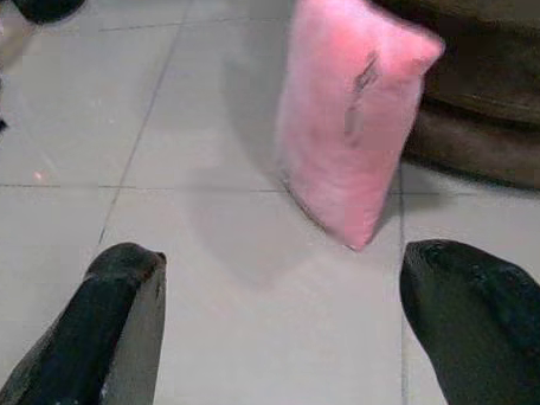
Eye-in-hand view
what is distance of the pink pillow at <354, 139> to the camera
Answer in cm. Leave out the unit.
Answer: 67.2
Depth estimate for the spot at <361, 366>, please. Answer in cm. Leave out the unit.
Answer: 69.7
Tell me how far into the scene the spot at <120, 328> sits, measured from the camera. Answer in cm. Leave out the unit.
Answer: 6.5
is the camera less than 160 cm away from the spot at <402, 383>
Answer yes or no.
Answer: yes
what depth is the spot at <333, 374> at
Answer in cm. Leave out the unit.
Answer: 69.6
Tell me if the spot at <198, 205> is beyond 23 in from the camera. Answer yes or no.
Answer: yes
